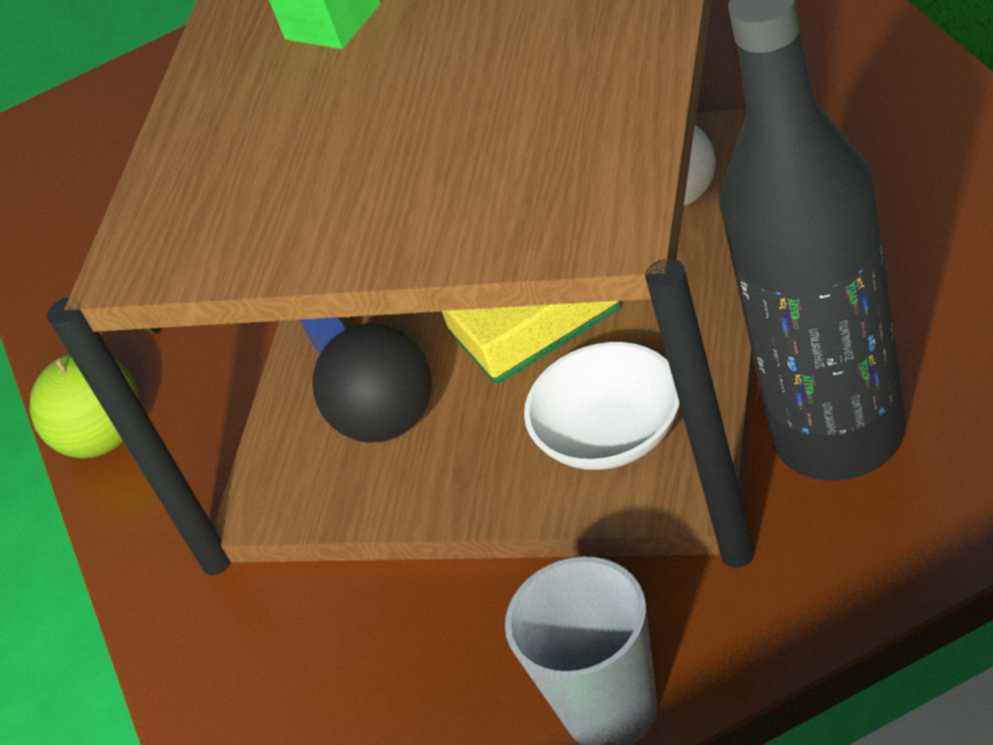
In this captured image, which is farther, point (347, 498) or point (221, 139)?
point (347, 498)

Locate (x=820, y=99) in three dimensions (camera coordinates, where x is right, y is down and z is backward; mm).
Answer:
(218, -184, -1229)

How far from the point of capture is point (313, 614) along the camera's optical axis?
1.042 metres

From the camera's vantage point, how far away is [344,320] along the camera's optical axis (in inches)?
46.30

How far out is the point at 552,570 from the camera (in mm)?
911

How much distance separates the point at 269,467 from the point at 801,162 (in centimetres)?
40.3

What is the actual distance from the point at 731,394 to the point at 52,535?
1.242 metres

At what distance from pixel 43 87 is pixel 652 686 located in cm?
204.5

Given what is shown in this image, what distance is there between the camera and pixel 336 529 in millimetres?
1058

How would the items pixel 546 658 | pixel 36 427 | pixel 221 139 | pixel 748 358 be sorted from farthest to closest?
pixel 36 427
pixel 748 358
pixel 221 139
pixel 546 658

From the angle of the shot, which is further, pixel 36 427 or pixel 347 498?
pixel 36 427

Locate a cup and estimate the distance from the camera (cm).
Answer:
(583, 634), 94.3 cm

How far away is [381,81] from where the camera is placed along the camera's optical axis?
0.994 m

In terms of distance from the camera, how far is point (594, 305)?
1105 mm

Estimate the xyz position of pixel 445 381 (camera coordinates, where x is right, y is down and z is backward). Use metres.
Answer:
(-0.031, 0.006, -1.116)

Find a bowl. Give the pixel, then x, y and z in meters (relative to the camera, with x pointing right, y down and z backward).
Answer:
(602, 405), at (0.062, 0.020, -1.065)

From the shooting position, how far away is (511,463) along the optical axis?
1.059 meters

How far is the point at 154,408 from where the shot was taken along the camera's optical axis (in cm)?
119.0
